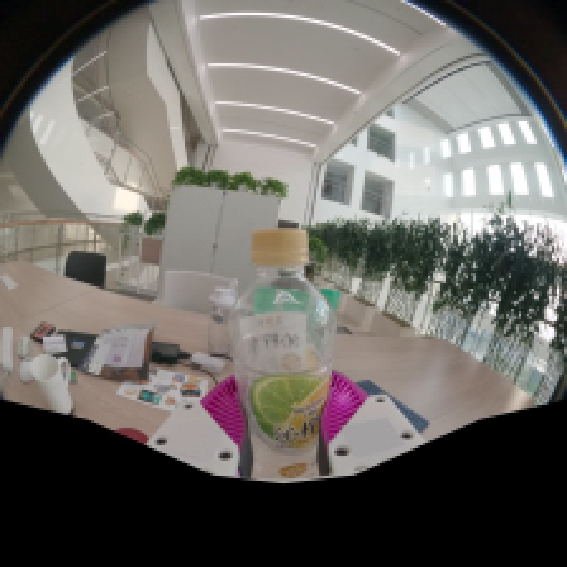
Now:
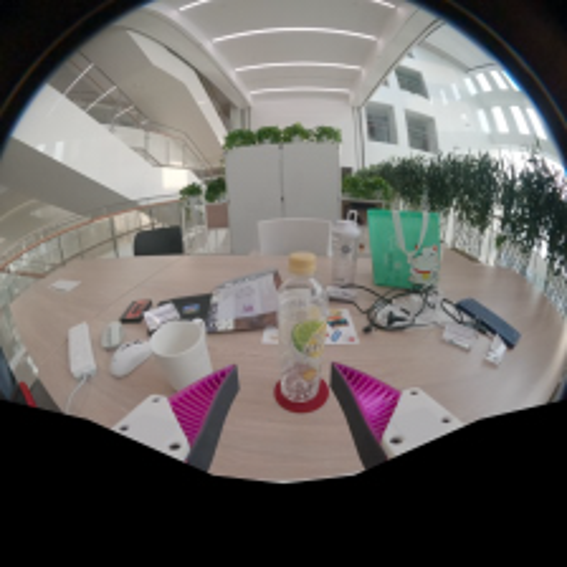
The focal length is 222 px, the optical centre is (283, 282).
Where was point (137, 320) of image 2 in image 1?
[40, 341]
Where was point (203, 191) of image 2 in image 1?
[144, 222]
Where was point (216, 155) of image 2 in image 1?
[169, 187]
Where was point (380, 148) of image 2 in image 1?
[331, 207]
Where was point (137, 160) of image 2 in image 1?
[98, 172]
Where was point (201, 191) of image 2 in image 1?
[141, 221]
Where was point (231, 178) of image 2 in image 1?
[171, 215]
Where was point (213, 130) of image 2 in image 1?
[176, 160]
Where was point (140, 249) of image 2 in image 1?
[70, 269]
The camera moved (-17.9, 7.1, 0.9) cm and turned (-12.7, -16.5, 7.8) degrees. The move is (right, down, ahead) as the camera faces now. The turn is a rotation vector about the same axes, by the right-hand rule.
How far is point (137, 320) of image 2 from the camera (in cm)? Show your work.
In image 1: (40, 341)
Lens distortion: too large to triangulate
Depth by eye ≈ 50.8 cm
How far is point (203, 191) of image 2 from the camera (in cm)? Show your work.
In image 1: (144, 222)
Lens distortion: too large to triangulate
Depth by eye ≈ 304.1 cm
